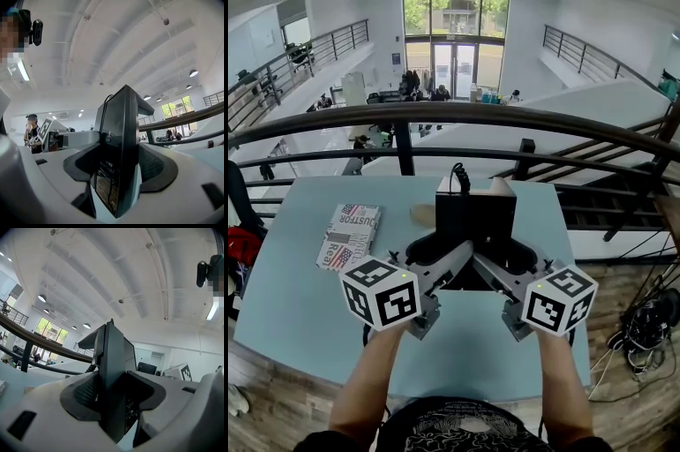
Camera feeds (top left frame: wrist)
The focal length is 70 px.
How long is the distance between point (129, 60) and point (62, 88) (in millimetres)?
3716

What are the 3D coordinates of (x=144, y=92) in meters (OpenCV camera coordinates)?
(2.881, -1.773, 5.414)

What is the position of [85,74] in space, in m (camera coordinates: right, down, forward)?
(-1.336, -1.824, 2.881)

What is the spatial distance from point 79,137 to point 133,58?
378.7 centimetres

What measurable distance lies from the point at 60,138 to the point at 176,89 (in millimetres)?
7374

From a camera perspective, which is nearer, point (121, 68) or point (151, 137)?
point (151, 137)

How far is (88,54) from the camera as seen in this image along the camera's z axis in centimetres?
196.7

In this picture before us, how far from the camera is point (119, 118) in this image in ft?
0.318

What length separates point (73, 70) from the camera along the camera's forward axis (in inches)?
94.59

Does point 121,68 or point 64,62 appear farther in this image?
point 121,68

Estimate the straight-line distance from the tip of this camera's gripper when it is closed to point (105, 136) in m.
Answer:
0.019

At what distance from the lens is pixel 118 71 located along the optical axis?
328.6 centimetres

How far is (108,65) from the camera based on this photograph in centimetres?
276.6

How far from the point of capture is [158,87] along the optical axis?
4756 mm

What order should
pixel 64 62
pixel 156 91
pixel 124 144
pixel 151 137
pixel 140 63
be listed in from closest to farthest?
1. pixel 124 144
2. pixel 151 137
3. pixel 64 62
4. pixel 140 63
5. pixel 156 91

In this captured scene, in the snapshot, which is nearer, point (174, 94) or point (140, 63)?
point (140, 63)

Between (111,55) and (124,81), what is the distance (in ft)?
7.042

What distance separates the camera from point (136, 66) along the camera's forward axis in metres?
3.053

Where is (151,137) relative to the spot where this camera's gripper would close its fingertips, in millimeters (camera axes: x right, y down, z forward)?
(430, 239, 533)

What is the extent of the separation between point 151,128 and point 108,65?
10.807ft

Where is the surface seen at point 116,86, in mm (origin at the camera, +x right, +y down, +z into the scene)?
(280, -1847, 4576)

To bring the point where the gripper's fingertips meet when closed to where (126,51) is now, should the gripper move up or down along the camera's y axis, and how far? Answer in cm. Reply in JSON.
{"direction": "up", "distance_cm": 265.5}

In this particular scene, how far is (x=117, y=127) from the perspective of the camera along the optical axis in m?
0.094

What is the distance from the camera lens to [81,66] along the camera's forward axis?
7.796 feet

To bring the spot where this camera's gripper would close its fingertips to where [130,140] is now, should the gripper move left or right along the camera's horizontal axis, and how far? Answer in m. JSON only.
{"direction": "right", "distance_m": 0.020}

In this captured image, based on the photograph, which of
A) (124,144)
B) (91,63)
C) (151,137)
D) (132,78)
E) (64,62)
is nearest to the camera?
(124,144)

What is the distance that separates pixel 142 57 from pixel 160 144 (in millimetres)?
3653
